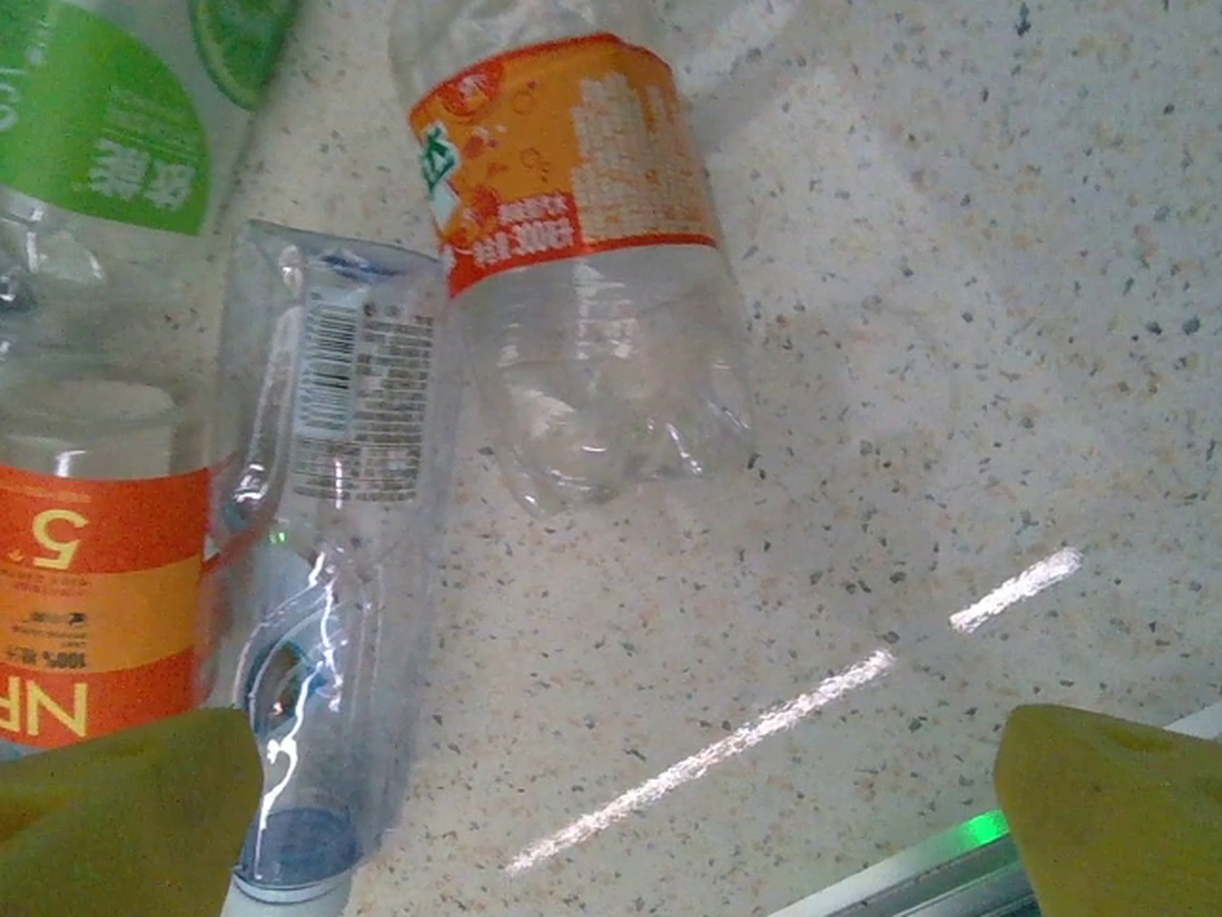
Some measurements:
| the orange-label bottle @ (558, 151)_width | 2.0 in. |
